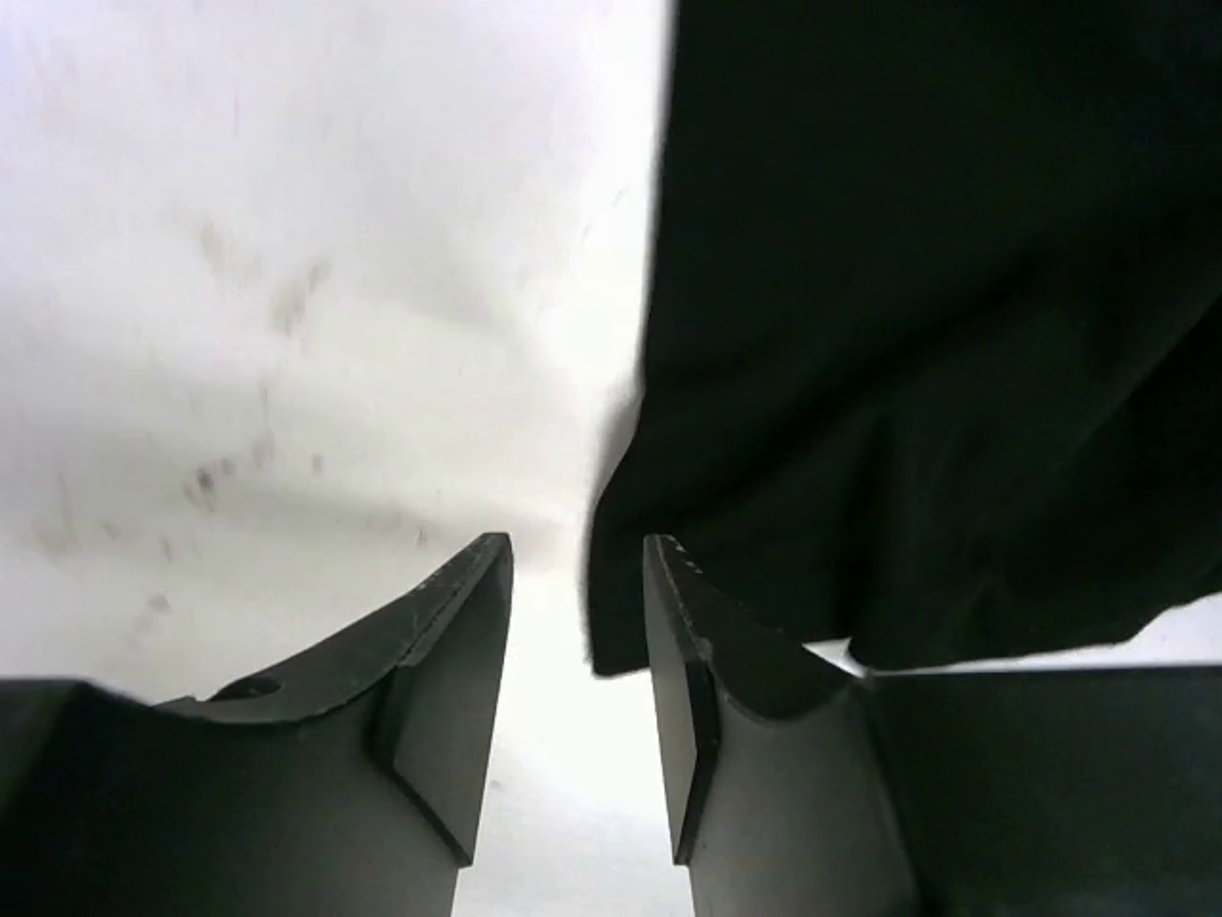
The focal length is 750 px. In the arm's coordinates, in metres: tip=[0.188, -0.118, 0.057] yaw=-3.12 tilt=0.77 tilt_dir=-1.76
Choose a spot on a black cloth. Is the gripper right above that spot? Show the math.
Black cloth: pixel (930, 421)
Spot straight below the gripper: (543, 507)
Error right in the image ~ 0.105 m
Error up in the image ~ 0.022 m
Image right, in the arm's axes = (cos(yaw), sin(yaw)) = (cos(-3.12), sin(-3.12)) = (-1.000, -0.022)
Image up, in the arm's axes = (-sin(yaw), cos(yaw)) = (0.022, -1.000)
Move = error right * image right + error up * image up = 0.105 * (-1.000, -0.022) + 0.022 * (0.022, -1.000) = (-0.105, -0.024) m
New position = tip + move = (0.188, -0.118) + (-0.105, -0.024) = (0.083, -0.142) m
Distance to move = sqrt((-0.105)**2 + (-0.024)**2) = 0.108 m
Lined up (within 0.02 m)? 0.108 >= 0.02, so no
